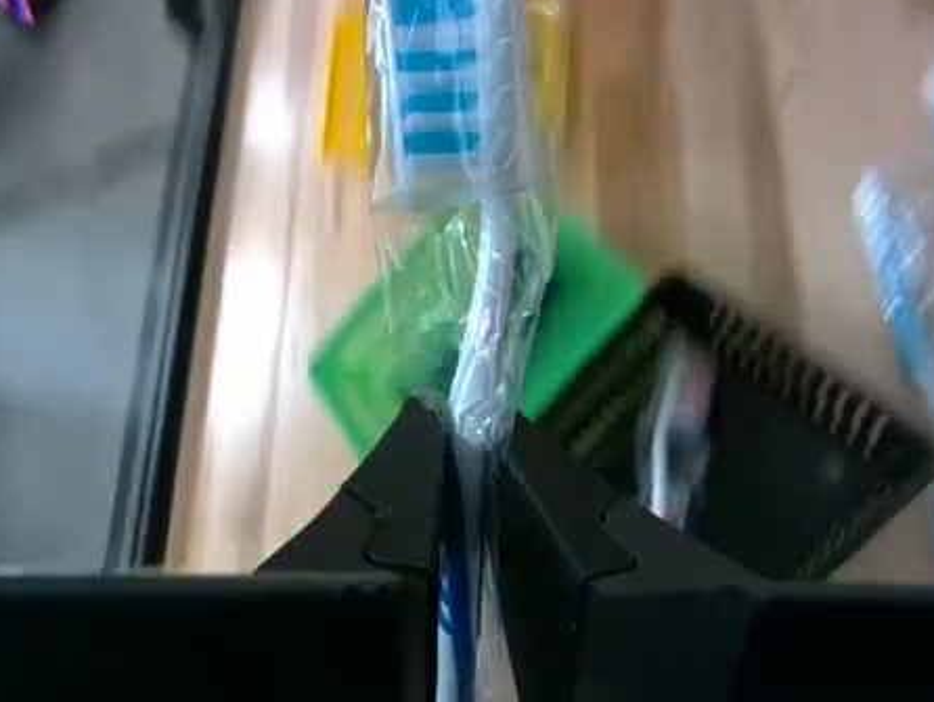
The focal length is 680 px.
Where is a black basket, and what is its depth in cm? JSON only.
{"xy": [821, 464], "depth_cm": 26.9}
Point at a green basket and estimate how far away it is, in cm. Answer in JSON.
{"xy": [361, 376], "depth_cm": 38.8}
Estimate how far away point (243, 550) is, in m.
0.452
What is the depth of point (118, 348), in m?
2.477
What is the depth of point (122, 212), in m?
2.747
